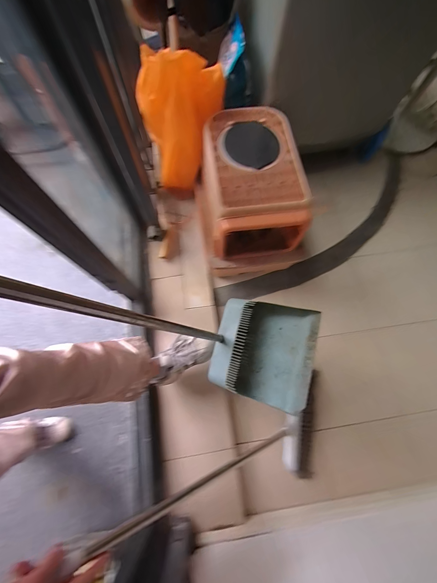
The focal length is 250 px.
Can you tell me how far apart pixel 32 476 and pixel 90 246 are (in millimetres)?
822

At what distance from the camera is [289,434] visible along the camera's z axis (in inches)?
29.02

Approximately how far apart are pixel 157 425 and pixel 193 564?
13.20 inches

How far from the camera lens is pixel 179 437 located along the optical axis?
2.606ft

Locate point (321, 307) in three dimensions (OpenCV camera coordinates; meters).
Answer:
(0.388, 0.058, 0.945)

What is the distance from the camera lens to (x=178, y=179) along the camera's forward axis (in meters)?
1.072

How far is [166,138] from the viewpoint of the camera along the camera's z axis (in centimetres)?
91.8

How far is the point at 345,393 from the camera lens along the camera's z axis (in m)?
0.868

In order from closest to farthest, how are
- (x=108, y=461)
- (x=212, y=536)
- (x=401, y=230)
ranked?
(x=212, y=536) < (x=108, y=461) < (x=401, y=230)

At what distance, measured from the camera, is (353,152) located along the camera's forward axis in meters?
1.044

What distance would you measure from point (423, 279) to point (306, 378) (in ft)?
2.451

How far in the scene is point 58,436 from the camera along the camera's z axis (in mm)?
836

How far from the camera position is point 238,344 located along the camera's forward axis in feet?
1.991

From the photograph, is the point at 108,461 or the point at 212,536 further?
the point at 108,461

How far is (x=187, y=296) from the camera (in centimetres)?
92.3

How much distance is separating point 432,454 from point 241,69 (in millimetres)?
1327

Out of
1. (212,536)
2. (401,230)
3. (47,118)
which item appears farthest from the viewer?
(47,118)

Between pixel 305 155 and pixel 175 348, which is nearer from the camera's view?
pixel 175 348

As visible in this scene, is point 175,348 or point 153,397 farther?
point 153,397

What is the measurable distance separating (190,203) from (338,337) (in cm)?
76.5

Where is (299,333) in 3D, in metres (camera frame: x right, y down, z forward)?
(0.205, 0.106, 0.632)

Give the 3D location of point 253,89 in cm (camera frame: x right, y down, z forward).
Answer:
(11.7, -67.7, 82.4)

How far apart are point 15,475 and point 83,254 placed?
2.646ft
